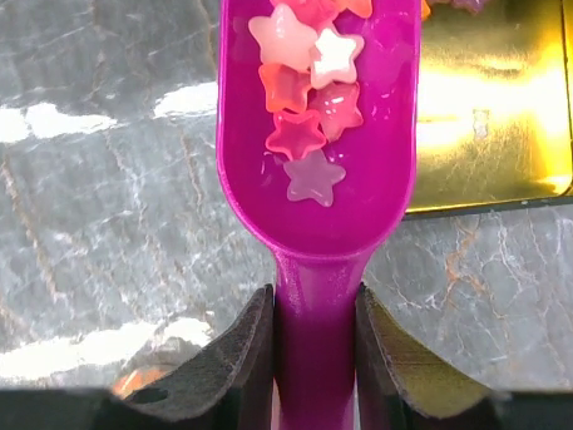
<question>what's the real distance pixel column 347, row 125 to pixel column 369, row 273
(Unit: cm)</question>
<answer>15.6</answer>
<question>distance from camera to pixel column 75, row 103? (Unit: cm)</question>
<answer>27.0</answer>
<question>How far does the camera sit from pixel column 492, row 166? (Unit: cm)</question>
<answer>27.3</answer>
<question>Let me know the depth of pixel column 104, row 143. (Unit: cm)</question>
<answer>27.1</answer>
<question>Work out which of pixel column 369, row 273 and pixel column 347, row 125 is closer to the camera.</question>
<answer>pixel column 347, row 125</answer>
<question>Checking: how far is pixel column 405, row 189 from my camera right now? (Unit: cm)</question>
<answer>13.3</answer>
